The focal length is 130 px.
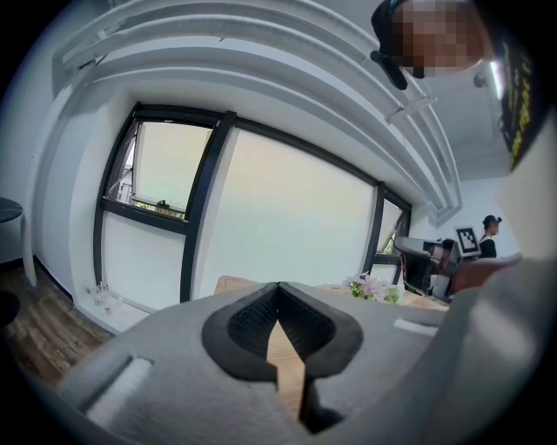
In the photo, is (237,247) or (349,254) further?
(349,254)

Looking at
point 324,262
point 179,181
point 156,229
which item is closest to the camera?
point 156,229

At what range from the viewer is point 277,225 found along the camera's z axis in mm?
1019

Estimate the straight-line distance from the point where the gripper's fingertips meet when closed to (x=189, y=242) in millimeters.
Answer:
863

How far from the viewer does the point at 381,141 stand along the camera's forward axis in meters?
0.922

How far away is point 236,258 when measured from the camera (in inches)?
37.08

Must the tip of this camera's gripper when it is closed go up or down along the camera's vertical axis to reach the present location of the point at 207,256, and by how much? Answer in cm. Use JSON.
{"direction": "down", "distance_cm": 21.1}

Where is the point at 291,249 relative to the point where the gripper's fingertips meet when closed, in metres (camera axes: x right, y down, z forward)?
(0.091, 0.184, 0.950)

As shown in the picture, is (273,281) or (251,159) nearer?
(251,159)

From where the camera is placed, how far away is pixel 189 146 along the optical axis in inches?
32.51

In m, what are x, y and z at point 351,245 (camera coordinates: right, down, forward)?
(0.745, 0.254, 1.250)

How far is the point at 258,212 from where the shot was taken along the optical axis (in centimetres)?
97.5

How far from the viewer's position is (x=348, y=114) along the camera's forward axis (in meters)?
0.790

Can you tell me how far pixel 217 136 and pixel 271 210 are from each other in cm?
67.1

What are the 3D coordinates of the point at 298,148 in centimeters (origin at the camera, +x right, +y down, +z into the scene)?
(17.0, -62.3, 103.4)

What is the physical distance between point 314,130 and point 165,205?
126.4 centimetres

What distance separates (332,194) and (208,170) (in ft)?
3.401

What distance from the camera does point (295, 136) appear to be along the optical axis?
3.186 feet

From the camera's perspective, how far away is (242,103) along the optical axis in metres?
0.694

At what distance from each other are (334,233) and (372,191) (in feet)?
2.451

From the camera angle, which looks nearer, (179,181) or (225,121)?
(225,121)

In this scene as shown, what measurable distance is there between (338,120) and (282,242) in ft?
3.380

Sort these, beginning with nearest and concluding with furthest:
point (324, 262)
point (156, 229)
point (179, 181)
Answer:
1. point (156, 229)
2. point (179, 181)
3. point (324, 262)

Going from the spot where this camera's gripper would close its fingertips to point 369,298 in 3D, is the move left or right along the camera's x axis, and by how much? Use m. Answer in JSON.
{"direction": "right", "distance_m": 0.331}

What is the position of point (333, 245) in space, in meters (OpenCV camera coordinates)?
(0.518, 0.233, 1.183)

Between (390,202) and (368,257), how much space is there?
86.4 centimetres

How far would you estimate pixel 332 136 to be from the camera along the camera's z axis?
33.20 inches
